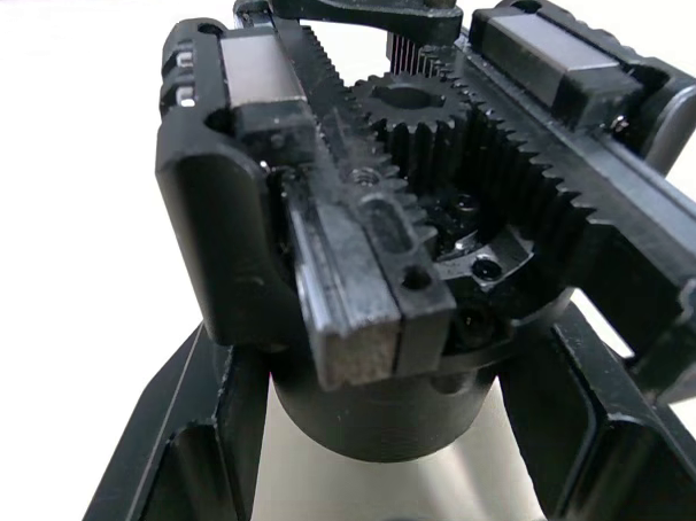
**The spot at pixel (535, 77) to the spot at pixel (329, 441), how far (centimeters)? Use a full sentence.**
The real-world distance between the spot at pixel (535, 77) and the spot at pixel (329, 441) is approximately 7.0 cm.

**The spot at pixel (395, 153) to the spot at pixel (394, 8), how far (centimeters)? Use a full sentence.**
The real-world distance between the spot at pixel (395, 153) and the spot at pixel (394, 8) is approximately 2.9 cm.

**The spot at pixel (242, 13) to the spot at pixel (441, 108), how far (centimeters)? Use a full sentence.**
The real-world distance between the spot at pixel (242, 13) and the spot at pixel (441, 108) is approximately 3.7 cm.

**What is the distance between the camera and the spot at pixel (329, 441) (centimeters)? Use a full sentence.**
The spot at pixel (329, 441) is at a depth of 8.4 cm.

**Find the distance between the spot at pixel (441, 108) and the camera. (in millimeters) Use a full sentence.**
From where the picture was taken, the spot at pixel (441, 108) is about 63 mm away.

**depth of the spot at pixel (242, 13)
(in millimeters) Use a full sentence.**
In camera coordinates, the spot at pixel (242, 13) has a depth of 72 mm.

